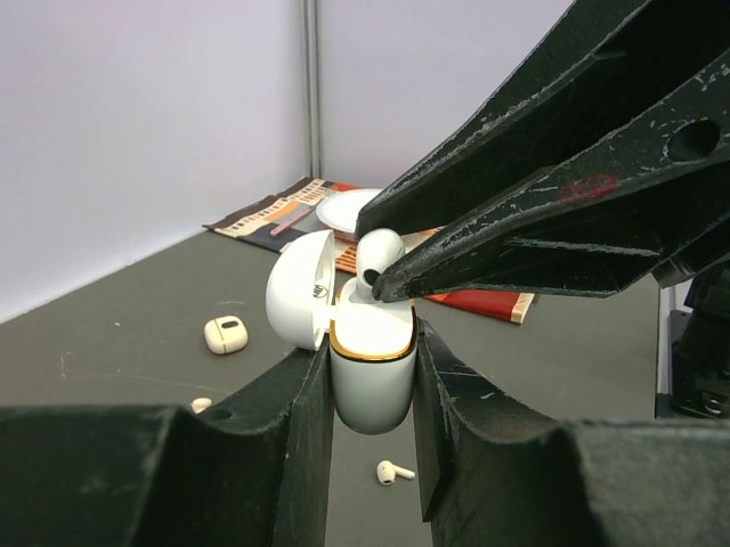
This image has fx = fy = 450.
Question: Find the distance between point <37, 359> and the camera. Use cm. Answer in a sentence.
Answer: The distance from the camera to point <37, 359> is 48.8 cm.

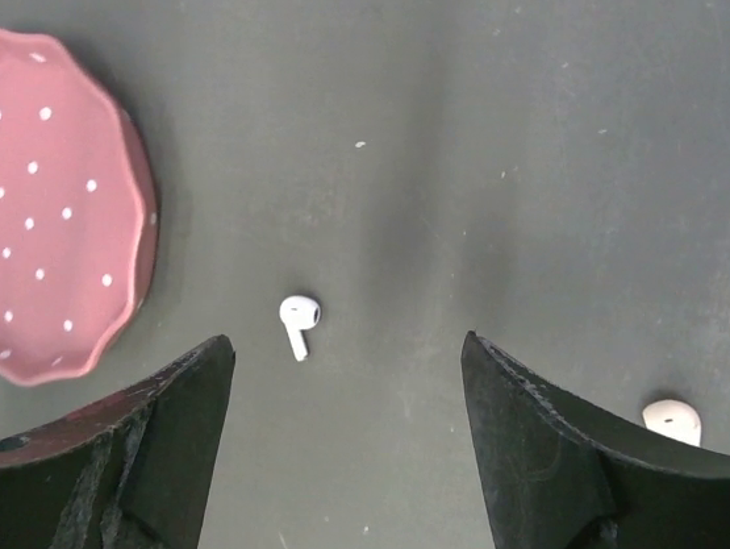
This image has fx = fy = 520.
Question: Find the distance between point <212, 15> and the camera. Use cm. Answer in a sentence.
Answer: The distance from the camera to point <212, 15> is 24.7 cm.

